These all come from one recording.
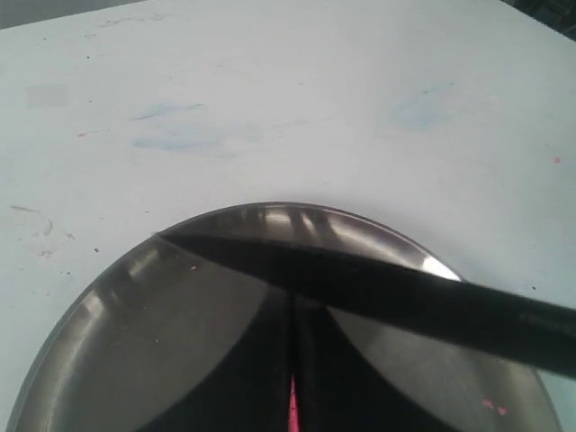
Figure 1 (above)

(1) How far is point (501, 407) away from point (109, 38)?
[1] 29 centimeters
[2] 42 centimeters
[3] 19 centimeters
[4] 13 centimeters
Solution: [2] 42 centimeters
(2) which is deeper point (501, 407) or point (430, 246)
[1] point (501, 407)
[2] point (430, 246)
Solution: [2] point (430, 246)
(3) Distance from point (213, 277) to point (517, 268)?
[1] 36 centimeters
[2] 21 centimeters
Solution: [2] 21 centimeters
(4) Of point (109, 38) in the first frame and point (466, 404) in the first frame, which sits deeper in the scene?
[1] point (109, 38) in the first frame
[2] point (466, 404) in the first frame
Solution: [1] point (109, 38) in the first frame
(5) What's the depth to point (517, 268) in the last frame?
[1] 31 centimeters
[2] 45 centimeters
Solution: [1] 31 centimeters
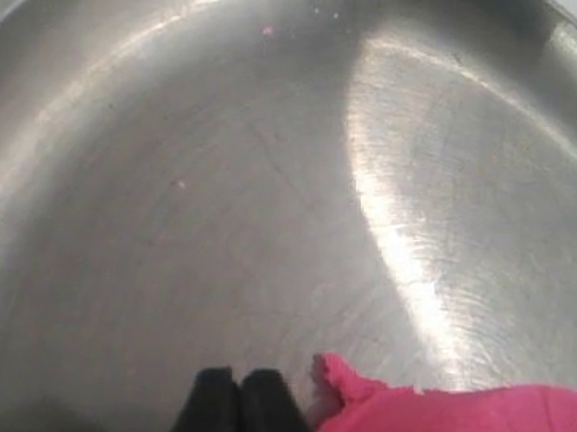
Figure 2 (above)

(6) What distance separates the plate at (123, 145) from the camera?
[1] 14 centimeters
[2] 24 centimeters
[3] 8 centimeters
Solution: [1] 14 centimeters
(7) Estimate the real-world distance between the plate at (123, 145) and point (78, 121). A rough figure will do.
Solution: 1 centimeter.
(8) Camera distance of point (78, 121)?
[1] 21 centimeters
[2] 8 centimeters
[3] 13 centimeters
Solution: [3] 13 centimeters
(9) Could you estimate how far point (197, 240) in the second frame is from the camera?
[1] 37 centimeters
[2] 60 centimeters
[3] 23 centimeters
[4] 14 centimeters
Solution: [4] 14 centimeters
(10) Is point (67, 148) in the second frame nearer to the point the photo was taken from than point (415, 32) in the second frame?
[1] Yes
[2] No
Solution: [1] Yes
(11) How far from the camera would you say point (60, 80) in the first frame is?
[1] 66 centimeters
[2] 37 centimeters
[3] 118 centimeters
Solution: [2] 37 centimeters
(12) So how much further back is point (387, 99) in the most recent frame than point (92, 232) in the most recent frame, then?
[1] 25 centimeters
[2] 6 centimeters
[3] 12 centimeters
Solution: [2] 6 centimeters
